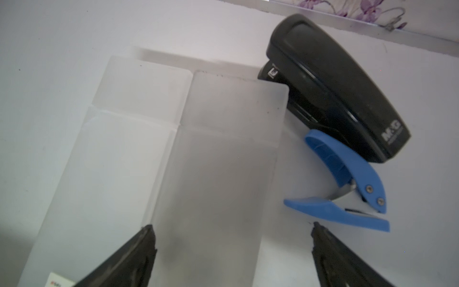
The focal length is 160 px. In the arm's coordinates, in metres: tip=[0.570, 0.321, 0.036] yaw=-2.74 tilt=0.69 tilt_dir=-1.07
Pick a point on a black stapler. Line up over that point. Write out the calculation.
Black stapler: at (335, 87)
Where the gripper would land: (232, 225)
Error right in the image ≈ 0.061 m
Error up in the image ≈ 0.080 m
Image right, in the arm's axes = (cos(yaw), sin(yaw)) = (cos(-2.74), sin(-2.74)) = (-0.920, -0.391)
Image up, in the arm's axes = (-sin(yaw), cos(yaw)) = (0.391, -0.920)
Move = error right * image right + error up * image up = 0.061 * (-0.920, -0.391) + 0.080 * (0.391, -0.920) = (-0.025, -0.097) m
New position = tip + move = (0.570, 0.321) + (-0.025, -0.097) = (0.545, 0.224) m
Length of the move = sqrt((-0.025)^2 + (-0.097)^2) = 0.100 m
Lined up already (within 0.02 m)? 0.100 >= 0.02, so no
